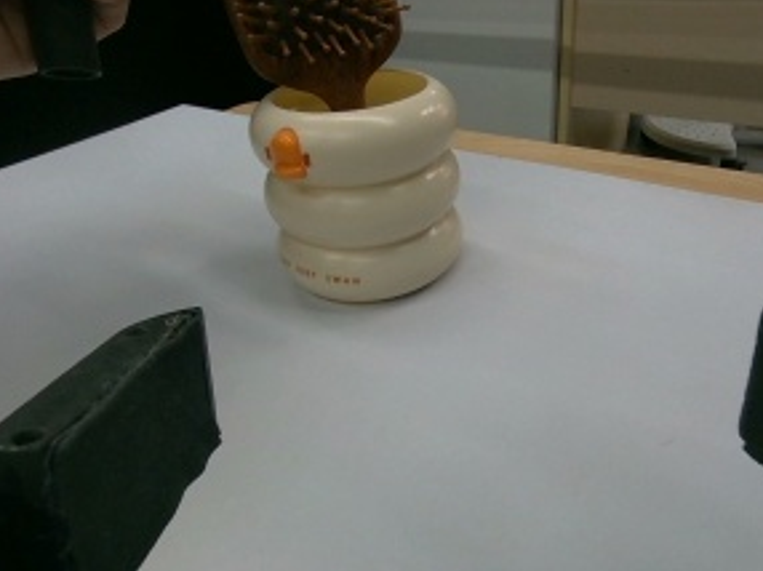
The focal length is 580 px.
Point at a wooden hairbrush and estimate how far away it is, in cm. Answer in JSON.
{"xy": [318, 28], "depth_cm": 26.5}
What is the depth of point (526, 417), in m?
0.230
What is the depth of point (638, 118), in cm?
192.0
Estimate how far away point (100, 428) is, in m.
0.062
